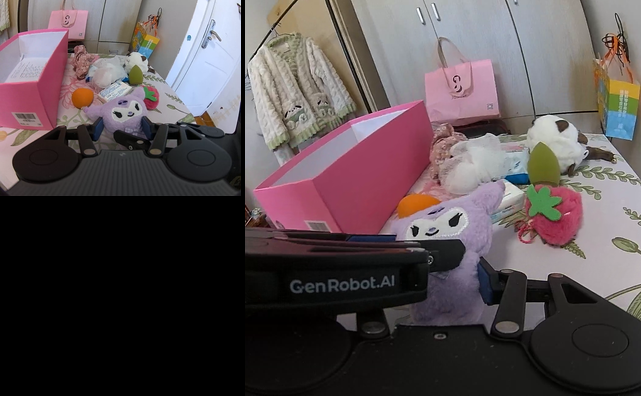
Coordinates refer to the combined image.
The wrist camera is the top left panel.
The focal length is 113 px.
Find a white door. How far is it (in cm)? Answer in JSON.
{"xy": [211, 53], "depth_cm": 58.2}
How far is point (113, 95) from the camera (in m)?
0.241
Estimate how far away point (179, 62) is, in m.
0.605
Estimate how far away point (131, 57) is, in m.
0.314
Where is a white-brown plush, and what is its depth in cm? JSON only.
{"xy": [138, 62], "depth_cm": 31.2}
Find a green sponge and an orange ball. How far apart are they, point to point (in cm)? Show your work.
Green sponge: at (134, 74), depth ≈ 29.8 cm
Orange ball: at (82, 98), depth ≈ 20.6 cm
Gap in the image plane ≈ 12.5 cm
Depth gap = 29.8 − 20.6 = 9.2 cm
Distance = √(gap in the image plane² + depth gap²) = √(12.5² + 9.2²) = 15.5 cm
